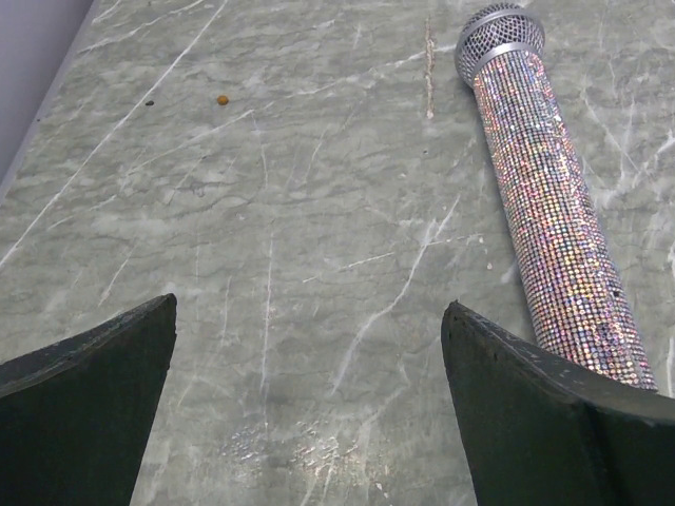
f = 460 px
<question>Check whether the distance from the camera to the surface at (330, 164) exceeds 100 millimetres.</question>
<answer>Yes</answer>
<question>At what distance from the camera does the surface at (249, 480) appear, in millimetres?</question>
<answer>199</answer>
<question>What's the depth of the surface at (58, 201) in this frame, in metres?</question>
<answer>0.288</answer>
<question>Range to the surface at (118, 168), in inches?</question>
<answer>11.7</answer>
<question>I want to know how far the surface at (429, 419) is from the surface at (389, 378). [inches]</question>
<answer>1.0</answer>
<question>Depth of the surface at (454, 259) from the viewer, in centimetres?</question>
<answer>24.3</answer>
